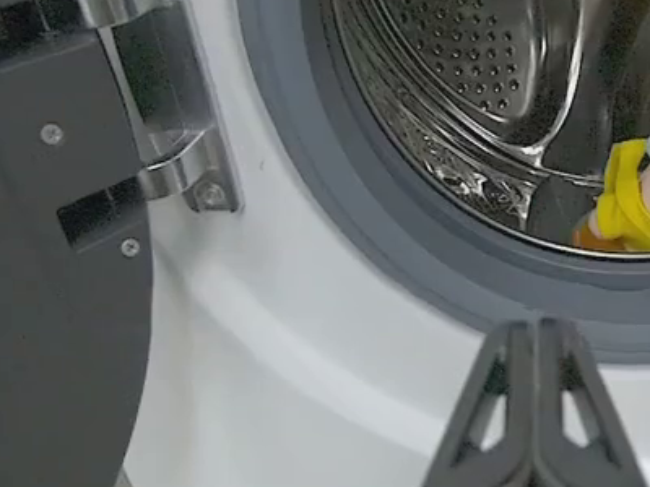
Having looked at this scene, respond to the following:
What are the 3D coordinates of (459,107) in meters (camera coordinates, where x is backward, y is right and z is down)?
(-0.757, 0.123, -0.128)

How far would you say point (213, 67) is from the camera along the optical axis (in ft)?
1.275

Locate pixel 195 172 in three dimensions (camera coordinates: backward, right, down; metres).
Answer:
(-0.396, -0.056, -0.031)

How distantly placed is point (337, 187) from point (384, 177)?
0.098ft

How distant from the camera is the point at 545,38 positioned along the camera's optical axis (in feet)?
2.288

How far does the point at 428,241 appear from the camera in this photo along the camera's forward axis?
16.23 inches

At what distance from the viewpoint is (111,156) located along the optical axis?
35.9cm

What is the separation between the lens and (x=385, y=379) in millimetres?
453

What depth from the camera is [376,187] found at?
1.319 feet

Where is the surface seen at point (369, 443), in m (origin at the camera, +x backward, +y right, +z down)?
(-0.456, 0.024, 0.114)

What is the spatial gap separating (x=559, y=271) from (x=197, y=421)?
0.225m

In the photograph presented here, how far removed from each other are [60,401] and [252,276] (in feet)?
0.369

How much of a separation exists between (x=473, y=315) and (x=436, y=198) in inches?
3.26

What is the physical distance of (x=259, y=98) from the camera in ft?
1.278

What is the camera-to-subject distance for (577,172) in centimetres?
74.2

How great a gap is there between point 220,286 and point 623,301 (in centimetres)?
21.4

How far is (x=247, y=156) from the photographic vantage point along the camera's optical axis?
40.7 centimetres

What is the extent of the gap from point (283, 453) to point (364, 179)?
7.08 inches
